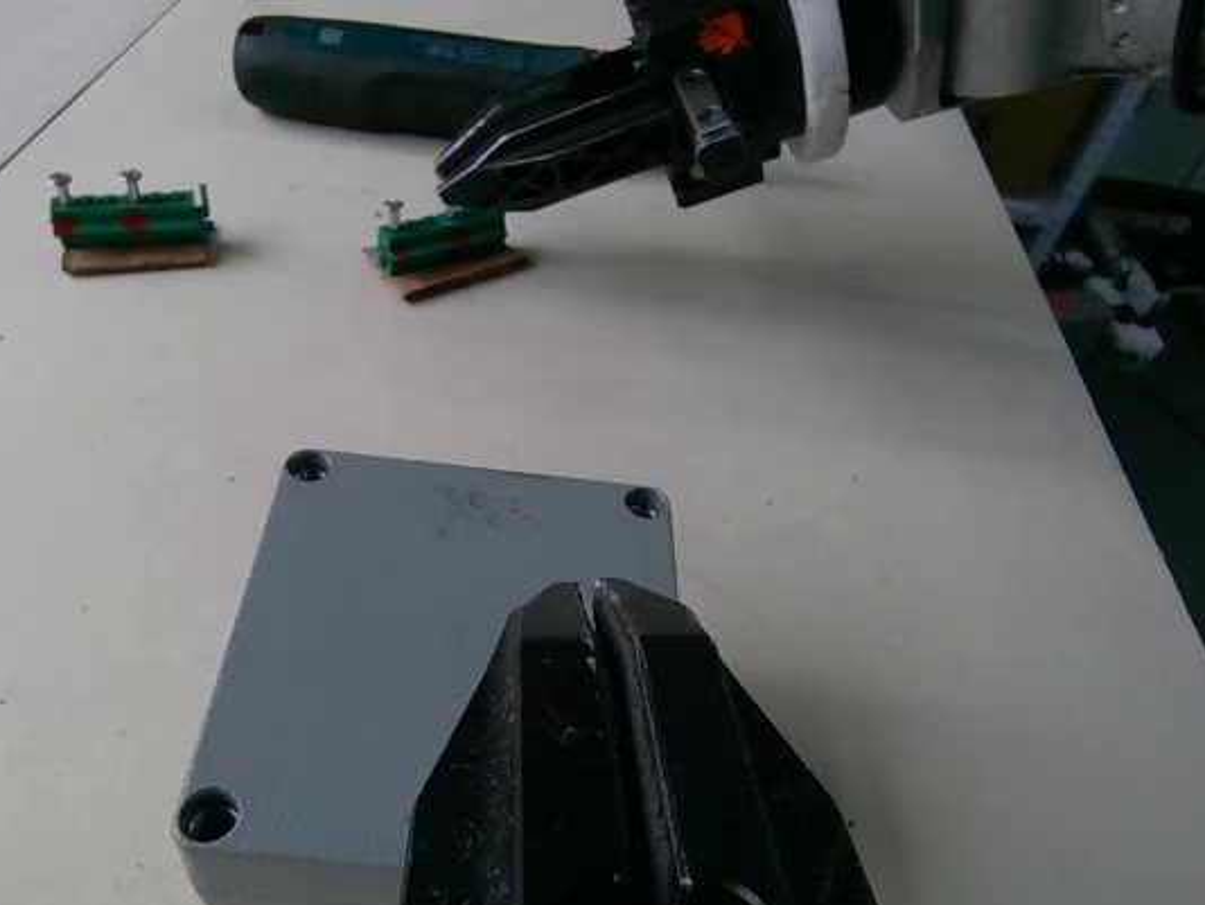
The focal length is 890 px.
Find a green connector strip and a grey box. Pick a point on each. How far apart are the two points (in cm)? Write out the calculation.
Green connector strip: pixel (456, 235), depth ~ 29.2 cm
Grey box: pixel (393, 569), depth ~ 15.1 cm
Gap in the image plane ~ 10.5 cm
Depth gap = 29.2 - 15.1 = 14.1 cm
Total distance = sqrt(gap in the image plane**2 + depth gap**2) = sqrt(10.5**2 + 14.1**2) = 17.6 cm
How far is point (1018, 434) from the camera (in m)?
0.276
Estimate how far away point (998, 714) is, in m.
0.209
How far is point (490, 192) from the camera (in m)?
0.266
